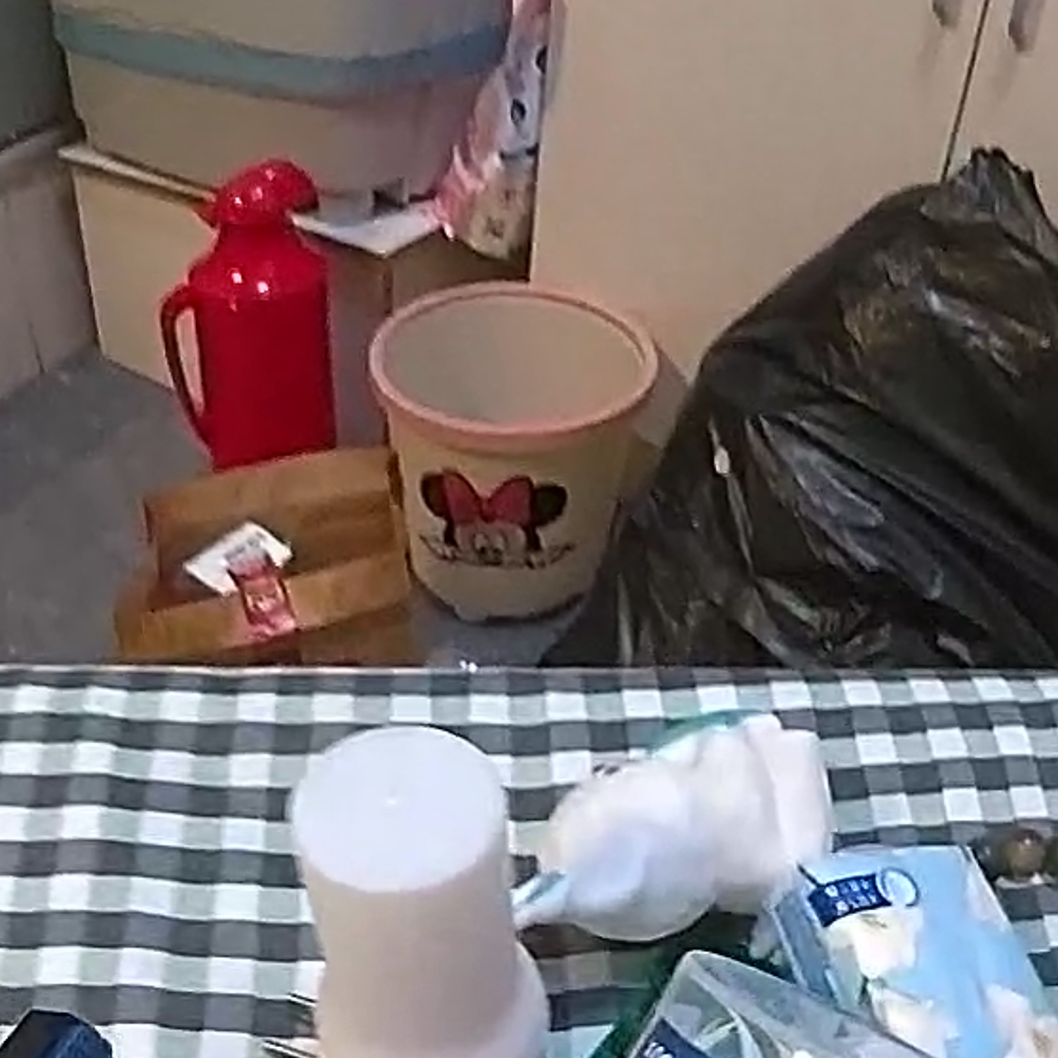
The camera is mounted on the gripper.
<question>If a plate must go to the left of both the pale blue tissue pack and the crumpled white wad in the image, which one must it go beside, the pale blue tissue pack or the crumpled white wad? Answer in JSON.</question>
<answer>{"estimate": "the crumpled white wad"}</answer>
<question>Using clock directions with 12 straight ahead, is the pale blue tissue pack nearer 3 o'clock or 9 o'clock for someone in front of the camera facing it? Answer in JSON.</question>
<answer>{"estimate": "9 o'clock"}</answer>
